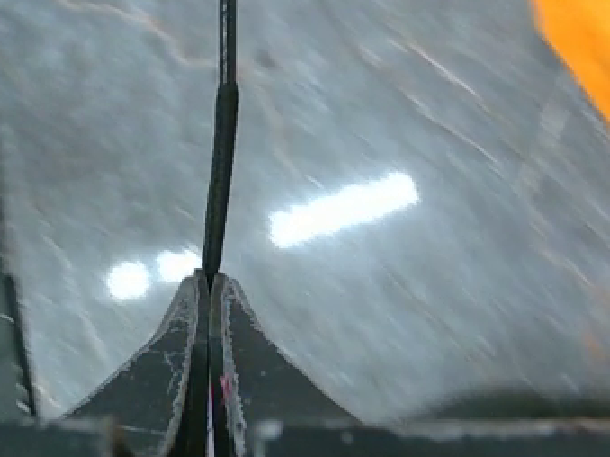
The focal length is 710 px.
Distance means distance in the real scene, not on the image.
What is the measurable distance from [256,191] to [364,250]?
68 mm

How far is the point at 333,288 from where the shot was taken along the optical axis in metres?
0.375

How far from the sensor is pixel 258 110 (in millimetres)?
398

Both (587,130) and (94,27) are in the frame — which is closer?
(587,130)

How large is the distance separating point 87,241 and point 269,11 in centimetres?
17.3

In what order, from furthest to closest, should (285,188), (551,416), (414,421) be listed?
(285,188) → (414,421) → (551,416)

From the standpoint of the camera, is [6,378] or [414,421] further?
[6,378]

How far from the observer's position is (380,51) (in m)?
0.387

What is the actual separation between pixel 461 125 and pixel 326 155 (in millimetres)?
71

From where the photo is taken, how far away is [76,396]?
0.399 m

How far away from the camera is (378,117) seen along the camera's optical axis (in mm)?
382

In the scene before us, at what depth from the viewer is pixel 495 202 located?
0.363 m

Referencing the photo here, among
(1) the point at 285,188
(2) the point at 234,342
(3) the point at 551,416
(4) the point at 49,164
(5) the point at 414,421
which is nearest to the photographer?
(2) the point at 234,342

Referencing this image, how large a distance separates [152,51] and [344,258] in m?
0.173

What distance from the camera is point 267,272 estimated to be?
1.259ft

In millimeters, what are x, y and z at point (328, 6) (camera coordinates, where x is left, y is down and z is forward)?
(-13, -126, 397)

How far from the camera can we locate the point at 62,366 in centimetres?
40.3

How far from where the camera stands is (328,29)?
39.5 centimetres

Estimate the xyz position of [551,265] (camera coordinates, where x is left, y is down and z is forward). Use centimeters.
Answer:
(-11.7, 1.7, 35.3)

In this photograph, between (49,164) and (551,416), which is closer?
(551,416)

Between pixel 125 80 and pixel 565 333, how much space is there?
0.921ft

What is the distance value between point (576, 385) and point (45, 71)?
0.352 metres

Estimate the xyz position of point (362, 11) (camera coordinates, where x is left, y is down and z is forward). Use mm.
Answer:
(-32, -121, 392)
